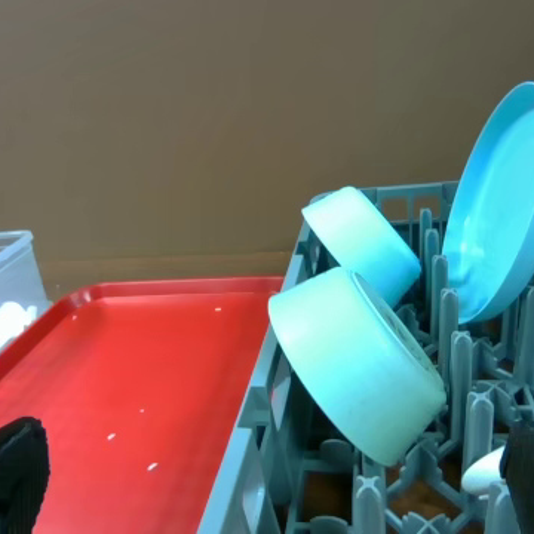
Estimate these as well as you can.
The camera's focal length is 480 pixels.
[request] Measure how far the light blue bowl at (512, 186) is from the gripper's fingertips. (Unit: cm) Use a full sentence.
[reply] The straight-line distance between the gripper tips and the light blue bowl at (512, 186) is 36.7 cm.
